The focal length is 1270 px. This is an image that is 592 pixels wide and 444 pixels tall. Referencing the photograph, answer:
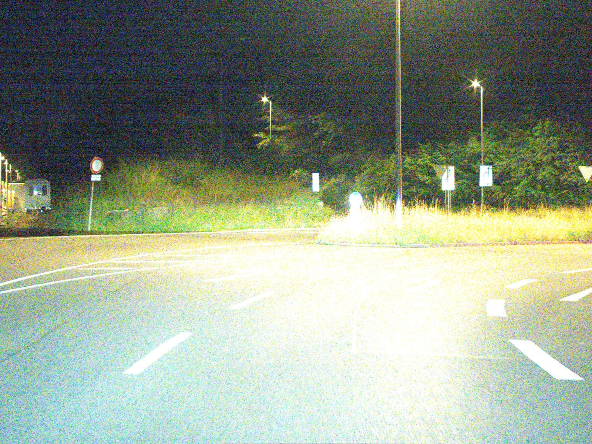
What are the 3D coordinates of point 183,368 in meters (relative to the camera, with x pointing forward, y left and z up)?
(11.06, 0.98, -1.27)

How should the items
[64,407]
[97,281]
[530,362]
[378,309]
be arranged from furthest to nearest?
1. [97,281]
2. [378,309]
3. [530,362]
4. [64,407]

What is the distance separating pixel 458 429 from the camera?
8.44 meters

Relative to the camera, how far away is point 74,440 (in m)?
7.78

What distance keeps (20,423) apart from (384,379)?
3.42 meters

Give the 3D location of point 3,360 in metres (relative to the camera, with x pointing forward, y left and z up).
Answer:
(11.20, 2.57, -1.21)

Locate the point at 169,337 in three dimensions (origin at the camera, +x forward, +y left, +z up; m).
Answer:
(13.33, 1.33, -1.20)

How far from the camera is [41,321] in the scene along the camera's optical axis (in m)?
14.4

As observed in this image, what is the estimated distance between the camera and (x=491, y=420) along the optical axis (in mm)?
8772

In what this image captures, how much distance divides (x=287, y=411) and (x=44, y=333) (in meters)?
5.11

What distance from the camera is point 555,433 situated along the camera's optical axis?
27.4 ft

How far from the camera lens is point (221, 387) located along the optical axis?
1003 cm

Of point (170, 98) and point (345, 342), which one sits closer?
point (345, 342)

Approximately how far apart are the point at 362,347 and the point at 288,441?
5068 millimetres

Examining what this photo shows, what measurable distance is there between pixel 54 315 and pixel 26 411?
21.6 feet

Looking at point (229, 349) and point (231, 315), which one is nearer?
point (229, 349)

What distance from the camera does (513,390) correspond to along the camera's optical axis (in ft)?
33.5

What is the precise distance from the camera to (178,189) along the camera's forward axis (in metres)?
49.1

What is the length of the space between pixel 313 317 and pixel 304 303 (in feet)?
7.14

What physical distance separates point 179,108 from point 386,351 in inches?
2246

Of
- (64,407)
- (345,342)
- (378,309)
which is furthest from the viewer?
(378,309)

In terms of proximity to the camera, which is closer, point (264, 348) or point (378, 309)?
point (264, 348)

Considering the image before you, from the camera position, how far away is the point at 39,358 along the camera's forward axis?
37.4 feet
